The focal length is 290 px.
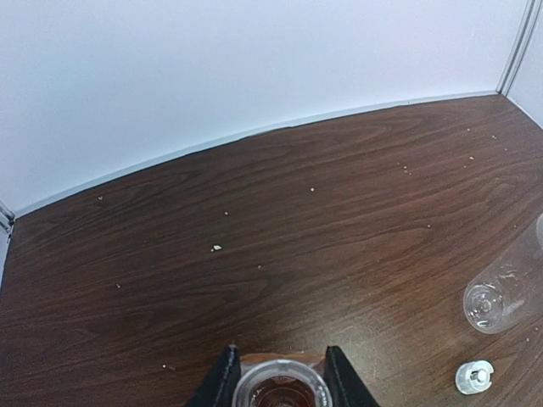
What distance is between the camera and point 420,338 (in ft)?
0.787

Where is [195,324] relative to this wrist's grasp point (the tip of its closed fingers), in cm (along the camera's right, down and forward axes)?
(-8.5, 5.9, 16.9)

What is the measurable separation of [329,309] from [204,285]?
0.131 m

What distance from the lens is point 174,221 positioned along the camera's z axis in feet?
1.111

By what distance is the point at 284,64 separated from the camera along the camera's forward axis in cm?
38.0

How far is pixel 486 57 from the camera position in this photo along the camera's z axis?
0.468 m

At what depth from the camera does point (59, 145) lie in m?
0.338

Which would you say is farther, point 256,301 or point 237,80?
point 237,80

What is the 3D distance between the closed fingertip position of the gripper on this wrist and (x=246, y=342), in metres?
0.176

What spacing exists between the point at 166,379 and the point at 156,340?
4.2 cm

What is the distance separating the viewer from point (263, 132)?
0.434m

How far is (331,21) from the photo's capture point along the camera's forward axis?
0.346 metres

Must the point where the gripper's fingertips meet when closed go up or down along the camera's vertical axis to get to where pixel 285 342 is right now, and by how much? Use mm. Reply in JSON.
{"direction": "down", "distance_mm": 69}

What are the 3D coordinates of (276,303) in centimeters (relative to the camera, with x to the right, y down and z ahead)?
(-0.3, 9.1, 27.3)

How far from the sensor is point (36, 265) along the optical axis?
303 mm

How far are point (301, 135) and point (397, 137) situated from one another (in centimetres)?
15.4

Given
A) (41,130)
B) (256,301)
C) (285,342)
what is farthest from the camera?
(41,130)

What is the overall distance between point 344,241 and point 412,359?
149mm

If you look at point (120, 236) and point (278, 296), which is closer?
point (278, 296)

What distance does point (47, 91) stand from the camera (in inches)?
10.78

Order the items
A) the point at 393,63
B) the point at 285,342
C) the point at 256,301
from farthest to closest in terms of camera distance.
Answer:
1. the point at 393,63
2. the point at 256,301
3. the point at 285,342

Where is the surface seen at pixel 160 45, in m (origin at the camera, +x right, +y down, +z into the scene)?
(-0.151, -0.213, 0.300)

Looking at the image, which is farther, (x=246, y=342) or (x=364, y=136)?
(x=364, y=136)

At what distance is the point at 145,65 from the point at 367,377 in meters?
0.439

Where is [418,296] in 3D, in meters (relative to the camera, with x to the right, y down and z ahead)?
(0.146, 0.089, 0.267)

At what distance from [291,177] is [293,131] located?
101 millimetres

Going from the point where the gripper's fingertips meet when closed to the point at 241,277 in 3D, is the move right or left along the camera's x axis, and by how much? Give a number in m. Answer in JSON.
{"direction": "left", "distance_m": 0.041}
